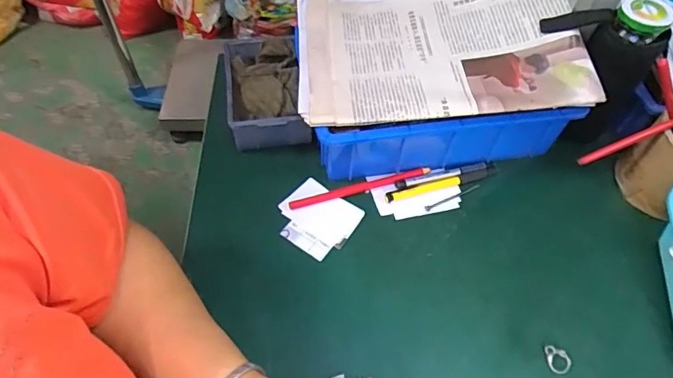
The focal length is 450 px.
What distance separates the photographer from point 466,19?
0.50 metres

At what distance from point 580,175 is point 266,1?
1545 millimetres

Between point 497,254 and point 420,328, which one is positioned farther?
point 497,254

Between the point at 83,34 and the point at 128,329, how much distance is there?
212.6cm

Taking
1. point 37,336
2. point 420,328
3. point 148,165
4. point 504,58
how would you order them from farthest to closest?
1. point 148,165
2. point 504,58
3. point 420,328
4. point 37,336

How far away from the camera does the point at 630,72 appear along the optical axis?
47.1cm

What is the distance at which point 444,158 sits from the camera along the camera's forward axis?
0.51 metres

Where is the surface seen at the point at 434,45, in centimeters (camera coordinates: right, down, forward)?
(10.7, -15.7, 49.2)

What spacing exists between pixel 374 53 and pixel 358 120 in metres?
0.10

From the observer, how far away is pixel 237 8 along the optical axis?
1.81 metres

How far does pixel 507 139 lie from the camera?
0.50 metres

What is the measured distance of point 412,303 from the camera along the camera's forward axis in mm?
436

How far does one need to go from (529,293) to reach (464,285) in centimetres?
6.4

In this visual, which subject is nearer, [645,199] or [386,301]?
[386,301]

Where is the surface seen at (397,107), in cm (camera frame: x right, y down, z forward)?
(5.9, -8.0, 44.1)

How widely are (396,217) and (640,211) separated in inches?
10.73

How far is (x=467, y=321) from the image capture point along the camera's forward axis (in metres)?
0.43

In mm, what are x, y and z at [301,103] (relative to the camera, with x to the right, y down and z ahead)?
(-35, -85, 451)

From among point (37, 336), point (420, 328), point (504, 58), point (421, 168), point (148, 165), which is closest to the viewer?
point (37, 336)

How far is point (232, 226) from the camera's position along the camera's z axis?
489 mm

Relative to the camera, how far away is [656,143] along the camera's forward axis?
0.46 metres

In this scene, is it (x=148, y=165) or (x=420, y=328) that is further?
(x=148, y=165)

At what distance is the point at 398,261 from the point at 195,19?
1582 mm
